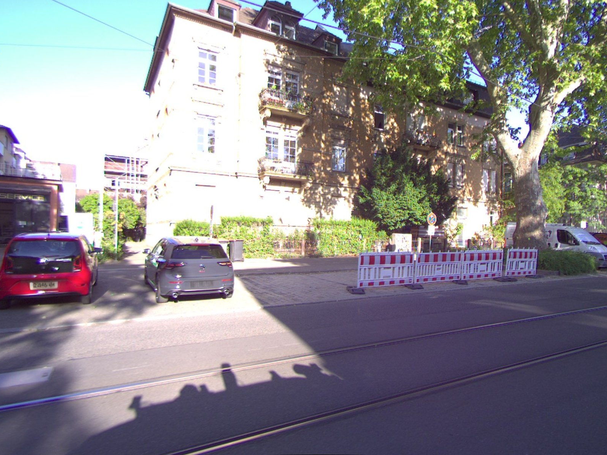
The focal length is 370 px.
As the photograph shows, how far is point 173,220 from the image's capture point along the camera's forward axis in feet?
68.7

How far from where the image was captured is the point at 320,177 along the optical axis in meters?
25.4

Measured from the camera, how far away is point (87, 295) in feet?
27.2

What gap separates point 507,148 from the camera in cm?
1795

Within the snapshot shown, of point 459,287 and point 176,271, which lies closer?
point 176,271

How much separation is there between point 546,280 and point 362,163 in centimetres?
1590

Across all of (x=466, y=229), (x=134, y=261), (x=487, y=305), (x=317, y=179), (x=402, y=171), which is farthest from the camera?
(x=466, y=229)

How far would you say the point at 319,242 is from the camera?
21.2 metres

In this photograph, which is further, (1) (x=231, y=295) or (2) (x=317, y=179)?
(2) (x=317, y=179)

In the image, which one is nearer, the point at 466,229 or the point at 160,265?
the point at 160,265

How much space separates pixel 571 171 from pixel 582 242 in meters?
26.0

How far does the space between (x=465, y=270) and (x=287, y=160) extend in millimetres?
14211

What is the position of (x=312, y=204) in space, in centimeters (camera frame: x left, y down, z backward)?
(-58, -148, -2470)

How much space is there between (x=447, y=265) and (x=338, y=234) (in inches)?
387

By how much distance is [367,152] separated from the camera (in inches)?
1071

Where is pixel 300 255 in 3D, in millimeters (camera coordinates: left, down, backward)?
(151, 1494, -20692)

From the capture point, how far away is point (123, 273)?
12.3 meters

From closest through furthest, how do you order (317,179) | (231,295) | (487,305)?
(487,305) < (231,295) < (317,179)

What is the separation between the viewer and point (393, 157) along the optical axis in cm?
2489

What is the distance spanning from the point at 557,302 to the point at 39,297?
11.6m

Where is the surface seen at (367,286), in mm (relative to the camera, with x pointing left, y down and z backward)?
(-1876, 1653, -10877)

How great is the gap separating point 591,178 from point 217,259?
49.9 metres

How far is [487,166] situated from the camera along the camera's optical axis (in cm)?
3372
